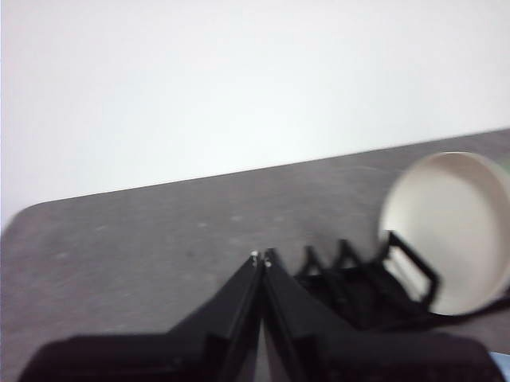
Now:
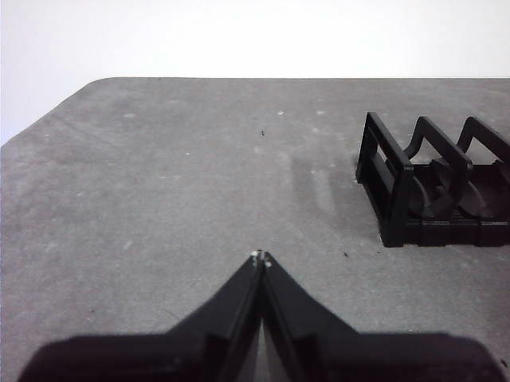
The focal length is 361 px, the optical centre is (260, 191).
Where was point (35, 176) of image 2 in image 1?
out of view
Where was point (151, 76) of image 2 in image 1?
[75, 196]
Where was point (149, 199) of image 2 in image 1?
hidden
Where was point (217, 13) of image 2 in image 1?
[130, 137]
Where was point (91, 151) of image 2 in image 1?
[35, 311]
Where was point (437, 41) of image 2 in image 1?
[319, 131]
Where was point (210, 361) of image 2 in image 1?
on the gripper
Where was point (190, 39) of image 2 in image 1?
[108, 160]
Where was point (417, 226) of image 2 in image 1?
hidden
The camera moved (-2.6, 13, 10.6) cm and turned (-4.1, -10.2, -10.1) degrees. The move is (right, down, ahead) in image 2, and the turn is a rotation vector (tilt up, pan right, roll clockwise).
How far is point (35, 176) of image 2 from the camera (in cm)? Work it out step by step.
Same point in image 1: out of view, so can't triangulate
Depth by eye ≈ 40.6 cm
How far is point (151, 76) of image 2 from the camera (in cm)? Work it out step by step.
Same point in image 1: (75, 196)
Lens distortion: small
Corrected for the turn = (75, 196) rotated by (4.1, 10.2, 10.1) degrees = (153, 146)
Parallax in y = 146 - 76 = 70 px
Pixels from centre = 146 - 191 = -45 px
Depth = (focal length · move down - pixels from centre · move ahead) / parallax = (361 · 13 - (-45) · 10.6) / 70 = (4693 - (-477)) / 70 = 5170 / 70 = 73.9 cm
